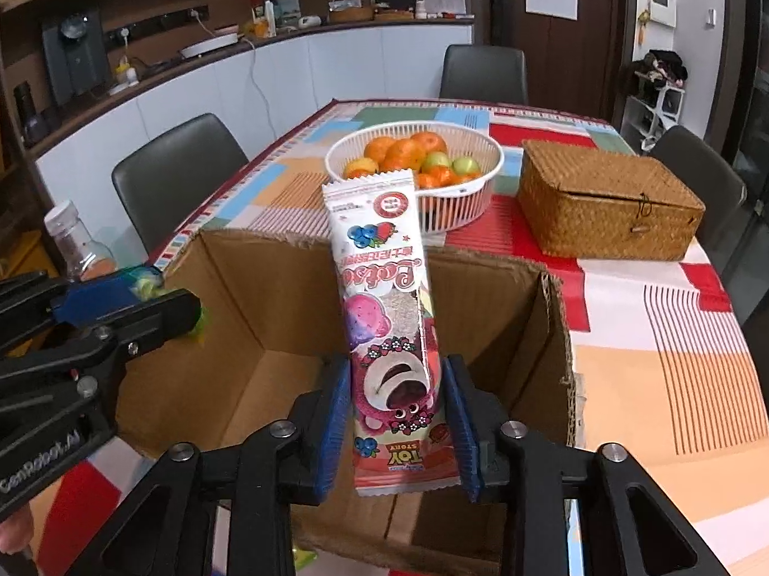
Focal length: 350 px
Input: Estimate depth: the open cardboard box. (Unit: centimetres) Number only.
Output: 24.7
Input: Tell me how wide the pink Lotso snack packet is. (Unit: centimetres) Number only.
Output: 2.9
